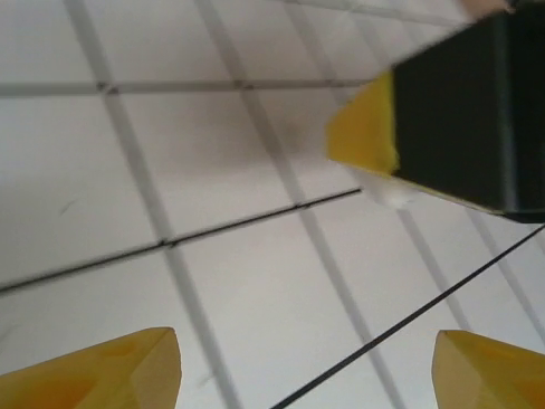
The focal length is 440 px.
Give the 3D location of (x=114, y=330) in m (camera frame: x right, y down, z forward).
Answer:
(-0.072, 0.057, 0.208)

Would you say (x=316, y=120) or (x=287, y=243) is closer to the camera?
(x=287, y=243)

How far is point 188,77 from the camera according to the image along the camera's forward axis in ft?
0.985

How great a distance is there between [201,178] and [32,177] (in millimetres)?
89

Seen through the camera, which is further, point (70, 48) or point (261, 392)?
point (70, 48)

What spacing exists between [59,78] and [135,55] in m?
0.054

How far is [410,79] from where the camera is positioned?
13.2 centimetres

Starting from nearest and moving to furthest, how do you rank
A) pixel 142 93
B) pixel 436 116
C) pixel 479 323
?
pixel 436 116 < pixel 142 93 < pixel 479 323

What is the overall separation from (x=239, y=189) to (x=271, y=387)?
0.117 metres

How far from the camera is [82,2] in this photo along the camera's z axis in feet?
0.919

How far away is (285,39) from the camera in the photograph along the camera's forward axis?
1.242ft

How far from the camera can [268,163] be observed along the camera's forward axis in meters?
0.304

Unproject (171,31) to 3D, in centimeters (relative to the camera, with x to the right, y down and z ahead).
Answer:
(-7.1, -12.1, 31.0)

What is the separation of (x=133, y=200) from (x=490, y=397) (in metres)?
0.208

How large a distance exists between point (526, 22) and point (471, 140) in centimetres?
3.9

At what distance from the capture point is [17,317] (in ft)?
0.626

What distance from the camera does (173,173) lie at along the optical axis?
260 millimetres

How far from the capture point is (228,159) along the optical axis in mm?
287

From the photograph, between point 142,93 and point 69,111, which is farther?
point 142,93

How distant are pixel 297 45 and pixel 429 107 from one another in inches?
10.94

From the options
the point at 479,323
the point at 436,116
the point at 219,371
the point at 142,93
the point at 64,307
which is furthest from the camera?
the point at 479,323

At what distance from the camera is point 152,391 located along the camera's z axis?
8.1 cm

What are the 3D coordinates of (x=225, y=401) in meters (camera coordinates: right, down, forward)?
(-0.023, 0.096, 0.219)
